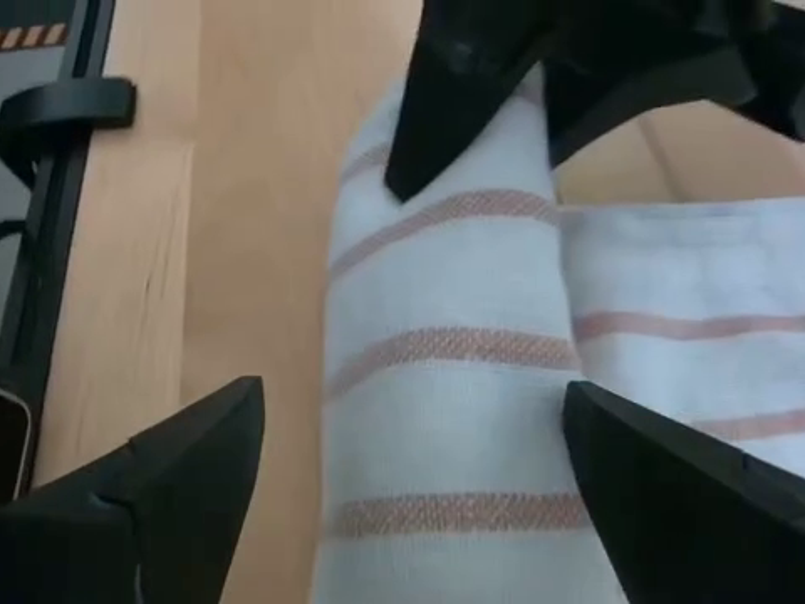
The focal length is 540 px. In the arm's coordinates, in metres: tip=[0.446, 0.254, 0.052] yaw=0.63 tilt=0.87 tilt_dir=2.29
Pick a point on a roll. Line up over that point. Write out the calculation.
Roll: pixel (450, 369)
Going straight down, the gripper lands at: (420, 397)
Error right in the picture ~ 0.006 m
Error up in the picture ~ 0.004 m
Picture right, in the arm's axes = (cos(yaw), sin(yaw)) = (cos(0.63), sin(0.63)) = (0.808, 0.589)
Picture up, in the arm's axes = (-sin(yaw), cos(yaw)) = (-0.589, 0.808)
Move = error right * picture right + error up * picture up = 0.006 * (0.808, 0.589) + 0.004 * (-0.589, 0.808) = (0.002, 0.007) m
Goal = tip + move = (0.446, 0.254) + (0.002, 0.007) = (0.448, 0.261) m
Length of the move = sqrt(0.002**2 + 0.007**2) = 0.007 m
Lined up to begin with (within 0.02 m)? 0.007 < 0.02, so yes
